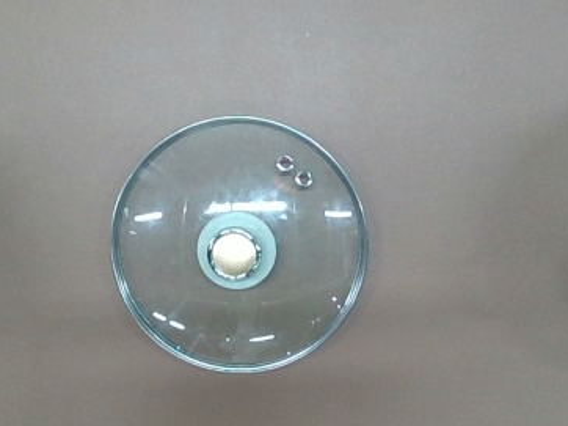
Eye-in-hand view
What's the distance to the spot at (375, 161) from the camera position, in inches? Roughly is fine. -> 22 in
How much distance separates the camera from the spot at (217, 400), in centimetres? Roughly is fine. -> 57 cm
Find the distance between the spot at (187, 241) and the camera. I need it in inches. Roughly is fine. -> 22 in
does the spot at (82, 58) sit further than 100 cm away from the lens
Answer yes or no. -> no
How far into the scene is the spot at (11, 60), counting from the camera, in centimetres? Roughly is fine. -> 55 cm
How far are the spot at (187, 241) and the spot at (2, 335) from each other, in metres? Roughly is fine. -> 0.20 m
